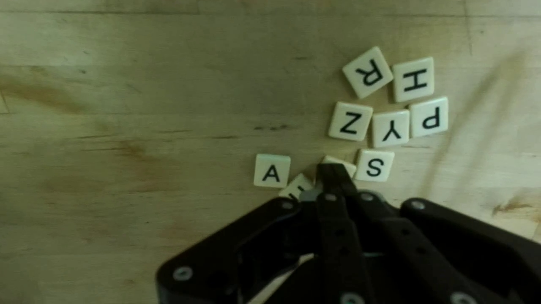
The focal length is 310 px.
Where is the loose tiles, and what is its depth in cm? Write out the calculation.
Location: (351, 120)
Endpoints: (332, 117), (368, 126)
Size in pixels = √((368 - 332)² + (126 - 117)²) = 37 px
Actual size ≈ 2.0 cm
Depth = focal length × actual size / size in pixels = 310 × 2.0 / 37 = 16.8 cm
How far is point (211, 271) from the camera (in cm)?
8.7
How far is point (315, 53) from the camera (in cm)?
14.7
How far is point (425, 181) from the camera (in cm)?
18.2
